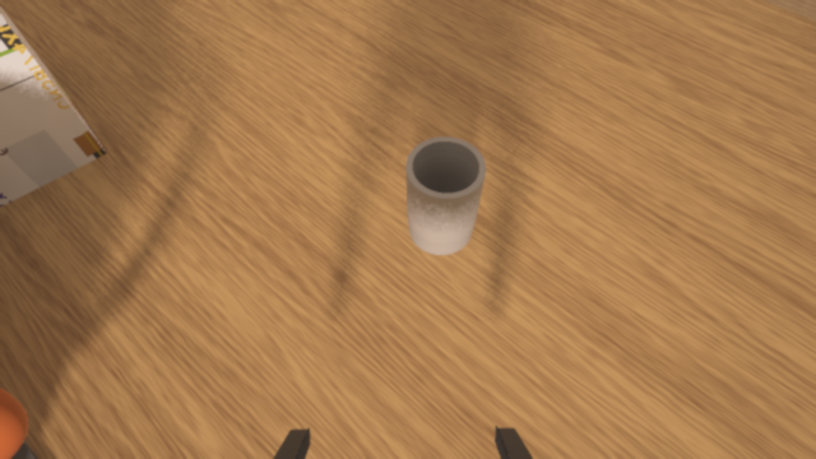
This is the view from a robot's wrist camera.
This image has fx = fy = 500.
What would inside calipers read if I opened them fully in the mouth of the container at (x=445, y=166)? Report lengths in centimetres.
2.7
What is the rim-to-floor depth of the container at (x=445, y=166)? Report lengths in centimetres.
4.0
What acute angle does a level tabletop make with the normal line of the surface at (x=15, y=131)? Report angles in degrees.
0
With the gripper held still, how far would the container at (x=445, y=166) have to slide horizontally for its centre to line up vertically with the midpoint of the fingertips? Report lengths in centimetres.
10.0
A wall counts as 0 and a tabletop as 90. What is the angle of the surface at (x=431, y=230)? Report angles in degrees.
1
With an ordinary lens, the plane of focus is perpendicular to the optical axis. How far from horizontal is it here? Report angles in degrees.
33
